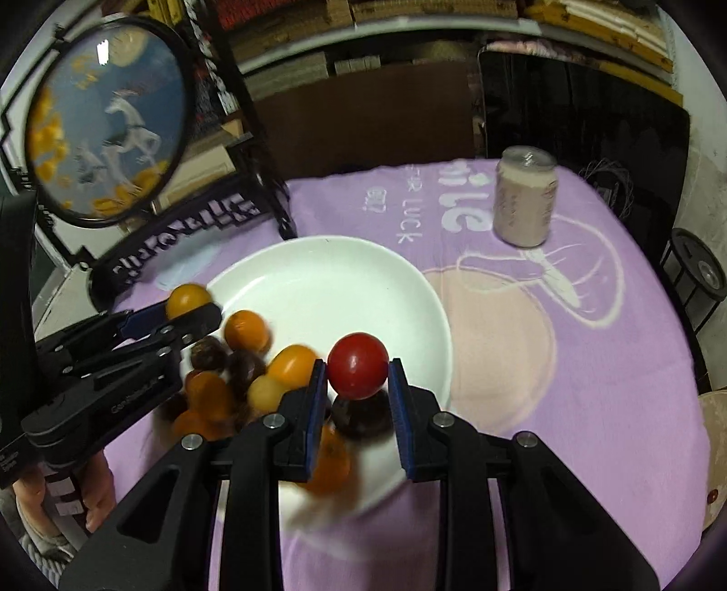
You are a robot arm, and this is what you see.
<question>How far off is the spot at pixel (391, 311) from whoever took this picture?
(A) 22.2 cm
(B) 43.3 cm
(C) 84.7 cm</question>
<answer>A</answer>
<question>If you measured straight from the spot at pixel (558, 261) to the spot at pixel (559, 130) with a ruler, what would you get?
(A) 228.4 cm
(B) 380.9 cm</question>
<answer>A</answer>
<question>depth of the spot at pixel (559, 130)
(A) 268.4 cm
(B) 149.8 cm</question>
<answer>B</answer>
